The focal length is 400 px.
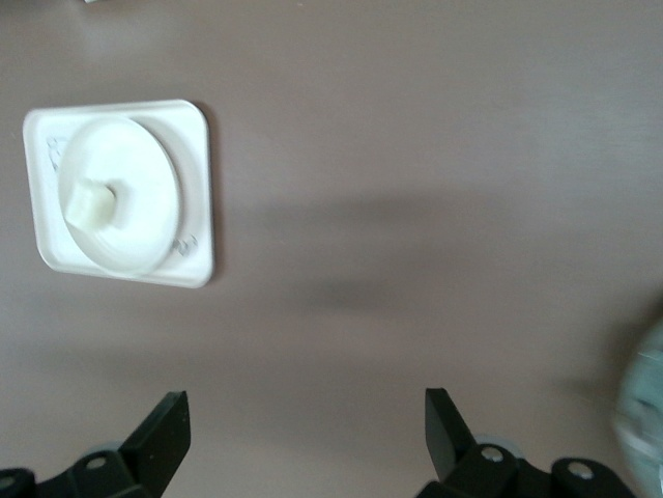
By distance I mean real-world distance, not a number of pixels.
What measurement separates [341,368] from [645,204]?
12.96 inches

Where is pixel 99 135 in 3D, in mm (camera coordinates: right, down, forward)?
(-295, -145, 501)

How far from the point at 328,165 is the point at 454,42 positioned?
162 mm

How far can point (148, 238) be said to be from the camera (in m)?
0.518

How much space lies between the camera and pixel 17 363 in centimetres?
67.6

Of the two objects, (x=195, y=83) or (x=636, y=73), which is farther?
(x=195, y=83)

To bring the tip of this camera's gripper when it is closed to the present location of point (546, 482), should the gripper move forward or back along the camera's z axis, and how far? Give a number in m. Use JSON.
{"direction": "back", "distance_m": 0.065}

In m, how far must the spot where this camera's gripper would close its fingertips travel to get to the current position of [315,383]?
0.323

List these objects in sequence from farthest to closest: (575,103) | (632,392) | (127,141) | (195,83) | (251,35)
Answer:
(127,141) → (195,83) → (251,35) → (575,103) → (632,392)

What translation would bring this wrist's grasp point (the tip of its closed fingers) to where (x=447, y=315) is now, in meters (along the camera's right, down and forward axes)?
(0.124, 0.006, 0.239)

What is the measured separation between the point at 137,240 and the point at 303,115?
0.281m

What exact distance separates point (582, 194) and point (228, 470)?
53.9cm

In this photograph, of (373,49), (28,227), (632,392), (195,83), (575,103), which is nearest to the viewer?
(632,392)

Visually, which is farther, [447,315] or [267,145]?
[267,145]

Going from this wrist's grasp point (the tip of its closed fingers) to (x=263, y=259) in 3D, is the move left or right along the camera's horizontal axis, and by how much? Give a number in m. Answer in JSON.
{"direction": "left", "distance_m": 0.071}

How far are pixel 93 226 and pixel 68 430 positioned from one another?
0.385 m

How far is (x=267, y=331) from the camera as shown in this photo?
483mm

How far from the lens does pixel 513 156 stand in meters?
0.357

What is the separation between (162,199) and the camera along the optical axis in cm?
49.9

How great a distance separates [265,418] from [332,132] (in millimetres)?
358

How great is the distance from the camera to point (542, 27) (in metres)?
0.332

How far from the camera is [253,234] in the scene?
466 mm

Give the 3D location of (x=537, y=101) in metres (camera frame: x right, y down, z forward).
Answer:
(0.175, -0.129, 0.343)

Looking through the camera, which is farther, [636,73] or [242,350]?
[242,350]

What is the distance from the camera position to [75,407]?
641 millimetres

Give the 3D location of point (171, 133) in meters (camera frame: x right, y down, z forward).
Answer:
(-0.194, -0.140, 0.476)

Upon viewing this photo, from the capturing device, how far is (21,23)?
538 mm
